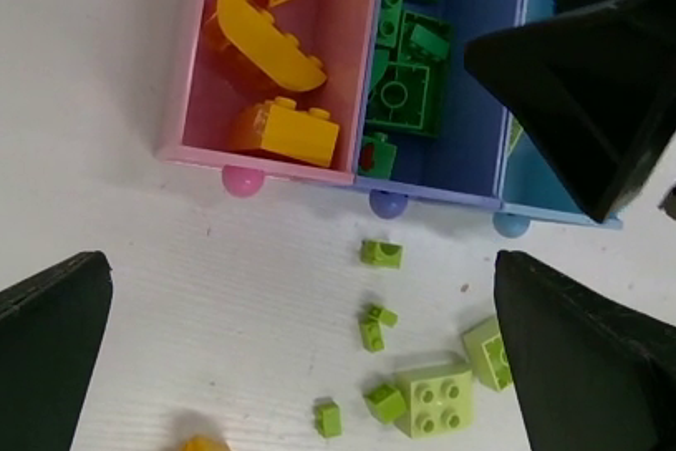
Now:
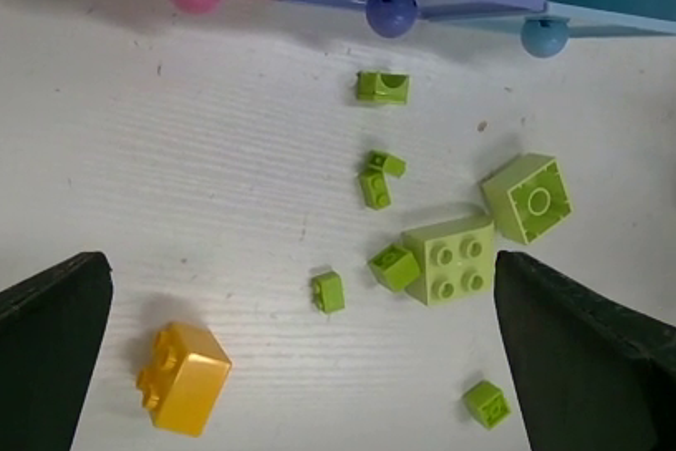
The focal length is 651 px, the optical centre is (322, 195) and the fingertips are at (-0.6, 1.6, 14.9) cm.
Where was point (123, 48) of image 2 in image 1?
[184, 215]
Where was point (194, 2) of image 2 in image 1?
[240, 190]
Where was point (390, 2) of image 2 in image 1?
[387, 194]
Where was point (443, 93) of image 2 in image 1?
[431, 260]
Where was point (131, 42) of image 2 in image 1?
[190, 210]
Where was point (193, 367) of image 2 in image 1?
out of view
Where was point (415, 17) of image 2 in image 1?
[407, 203]
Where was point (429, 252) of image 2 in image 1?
[414, 391]
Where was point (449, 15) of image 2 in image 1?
[436, 202]
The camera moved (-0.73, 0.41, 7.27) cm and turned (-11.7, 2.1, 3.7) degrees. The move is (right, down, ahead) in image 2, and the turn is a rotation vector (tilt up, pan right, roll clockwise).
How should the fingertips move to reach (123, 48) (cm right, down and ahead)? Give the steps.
In image 1: (184, 215)
Lens distortion: small
Corrected for the turn = (184, 215) rotated by (11.7, -2.1, -3.7) degrees = (154, 91)
Parallax in y = 91 - 48 = 43 px
Pixels from centre = 91 - 195 = -104 px
Depth = (focal length * move down - pixels from centre * move ahead) / parallax = (651 * 0.41 - (-104) * 7.27) / 43 = (266.91 - (-756.08)) / 43 = 1022.99 / 43 = 23.8 cm
Right of the camera = (x - centre x) * depth / focal length = (123 - 322) * 23.8 / 651 = -7.3 cm
Down from the camera = (y - centre y) * depth / focal length = (48 - 195) * 23.8 / 651 = -5.4 cm
Offset = (right, down, depth) - fingertips = (-7.3, -5.4, 23.8) - (-0.6, 1.6, 14.9) = (-6.7, -7.0, 8.9) cm
Between the fingers? no
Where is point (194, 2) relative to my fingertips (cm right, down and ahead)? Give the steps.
In image 1: (240, 190)
Lens distortion: small
Corrected for the turn = (240, 190) rotated by (11.7, -2.1, -3.7) degrees = (209, 61)
Parallax in y = 61 - 2 = 59 px
Pixels from centre = 61 - 195 = -134 px
Depth = (focal length * move down - pixels from centre * move ahead) / parallax = (651 * 0.41 - (-134) * 7.27) / 59 = (266.91 - (-974.18)) / 59 = 1241.09 / 59 = 21.0 cm
Right of the camera = (x - centre x) * depth / focal length = (194 - 322) * 21.0 / 651 = -4.1 cm
Down from the camera = (y - centre y) * depth / focal length = (2 - 195) * 21.0 / 651 = -6.2 cm
Offset = (right, down, depth) - fingertips = (-4.1, -6.2, 21.0) - (-0.6, 1.6, 14.9) = (-3.5, -7.8, 6.1) cm
Between the fingers? no
